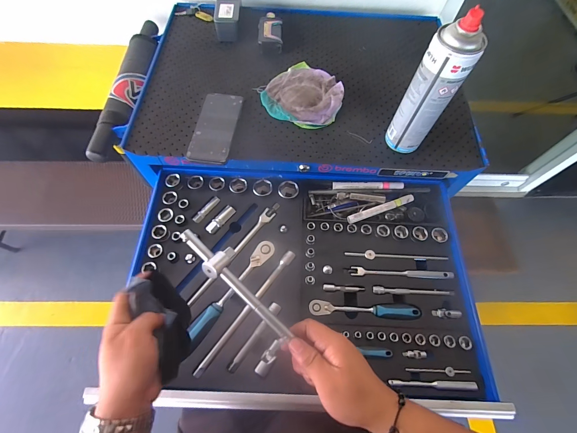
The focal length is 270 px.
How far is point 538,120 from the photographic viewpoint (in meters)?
1.65

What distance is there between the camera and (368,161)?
0.51 meters

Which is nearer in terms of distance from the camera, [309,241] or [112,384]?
[112,384]

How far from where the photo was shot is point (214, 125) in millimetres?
512

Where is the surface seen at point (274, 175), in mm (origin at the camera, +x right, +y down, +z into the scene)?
(-29, -84, 559)

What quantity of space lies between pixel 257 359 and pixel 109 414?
0.21m

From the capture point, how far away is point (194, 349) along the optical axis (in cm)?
43.3

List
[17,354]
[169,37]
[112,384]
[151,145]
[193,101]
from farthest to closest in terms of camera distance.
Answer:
[17,354]
[169,37]
[193,101]
[151,145]
[112,384]

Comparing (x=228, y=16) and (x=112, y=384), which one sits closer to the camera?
(x=112, y=384)

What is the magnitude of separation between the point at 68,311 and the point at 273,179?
4.606ft

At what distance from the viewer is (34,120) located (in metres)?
1.50

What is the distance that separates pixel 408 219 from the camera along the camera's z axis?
0.54 m

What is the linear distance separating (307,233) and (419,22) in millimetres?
610

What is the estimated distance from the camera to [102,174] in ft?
3.78

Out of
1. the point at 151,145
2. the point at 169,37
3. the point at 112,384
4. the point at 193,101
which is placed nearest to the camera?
the point at 112,384

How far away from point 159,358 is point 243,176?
349 millimetres

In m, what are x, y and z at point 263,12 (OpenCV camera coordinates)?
(-0.057, -0.477, 0.637)

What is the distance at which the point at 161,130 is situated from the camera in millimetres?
515

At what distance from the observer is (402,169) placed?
0.51 m

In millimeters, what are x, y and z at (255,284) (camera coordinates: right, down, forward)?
(-57, 119, 481)

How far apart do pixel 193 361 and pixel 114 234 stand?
1.20m

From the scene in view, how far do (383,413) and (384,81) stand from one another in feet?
1.95

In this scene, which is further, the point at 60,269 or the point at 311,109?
the point at 60,269
